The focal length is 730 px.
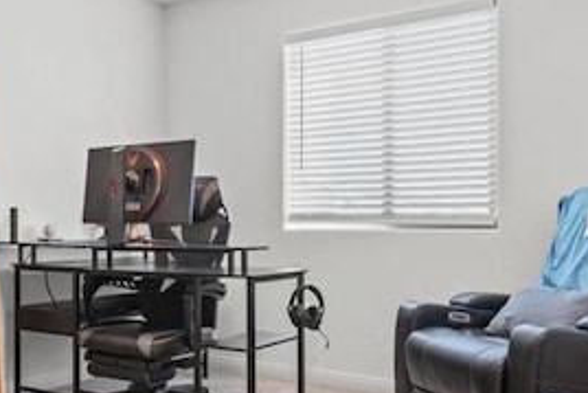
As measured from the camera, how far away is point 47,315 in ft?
12.1

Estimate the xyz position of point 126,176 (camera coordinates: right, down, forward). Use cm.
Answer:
(-80, -9, 339)

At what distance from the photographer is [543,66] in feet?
12.6

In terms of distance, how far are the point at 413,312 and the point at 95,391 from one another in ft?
6.38

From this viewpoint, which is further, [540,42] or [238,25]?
[238,25]

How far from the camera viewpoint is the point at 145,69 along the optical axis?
5022 mm

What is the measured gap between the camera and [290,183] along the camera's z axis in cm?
465

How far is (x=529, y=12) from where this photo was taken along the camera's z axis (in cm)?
388

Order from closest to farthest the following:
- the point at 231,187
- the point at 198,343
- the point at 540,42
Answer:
the point at 198,343 → the point at 540,42 → the point at 231,187

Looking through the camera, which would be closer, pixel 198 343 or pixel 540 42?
pixel 198 343

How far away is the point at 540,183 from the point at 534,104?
40cm

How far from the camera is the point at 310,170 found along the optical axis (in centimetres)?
460

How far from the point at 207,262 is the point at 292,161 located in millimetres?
1316

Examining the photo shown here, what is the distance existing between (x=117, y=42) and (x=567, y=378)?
3.48 metres

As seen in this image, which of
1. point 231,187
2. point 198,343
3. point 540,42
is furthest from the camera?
point 231,187

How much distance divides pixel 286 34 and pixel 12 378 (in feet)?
8.74

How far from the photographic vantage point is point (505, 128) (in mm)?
3937

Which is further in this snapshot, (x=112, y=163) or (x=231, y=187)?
(x=231, y=187)

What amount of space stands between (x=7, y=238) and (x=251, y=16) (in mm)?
2111

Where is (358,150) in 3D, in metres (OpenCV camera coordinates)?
(0.37, -0.27, 4.42)

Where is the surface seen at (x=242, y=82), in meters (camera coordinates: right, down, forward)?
(-0.35, -0.75, 4.82)

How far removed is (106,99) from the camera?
4.68 meters

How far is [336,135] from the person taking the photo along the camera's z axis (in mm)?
4512
